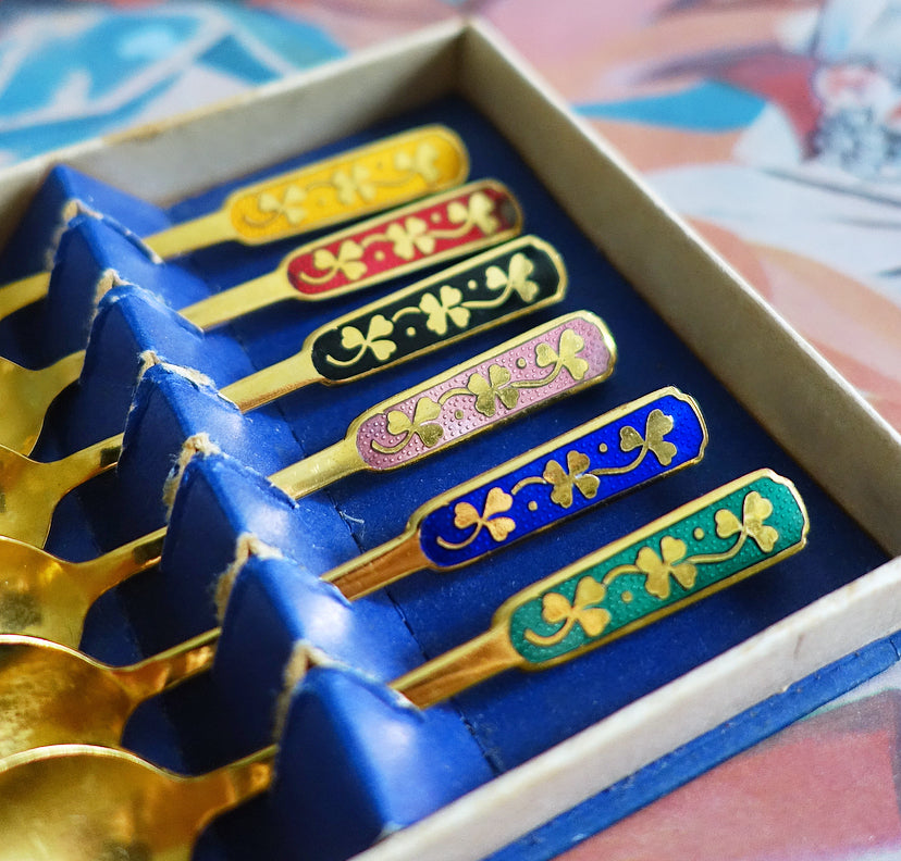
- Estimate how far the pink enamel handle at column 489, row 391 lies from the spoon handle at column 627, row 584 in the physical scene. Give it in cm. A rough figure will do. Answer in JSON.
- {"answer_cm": 3}
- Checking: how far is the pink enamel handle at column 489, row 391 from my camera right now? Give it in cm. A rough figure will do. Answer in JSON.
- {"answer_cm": 17}
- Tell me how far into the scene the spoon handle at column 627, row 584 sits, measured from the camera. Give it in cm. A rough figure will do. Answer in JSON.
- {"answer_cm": 15}
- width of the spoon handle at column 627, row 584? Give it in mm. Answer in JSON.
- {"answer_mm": 9}
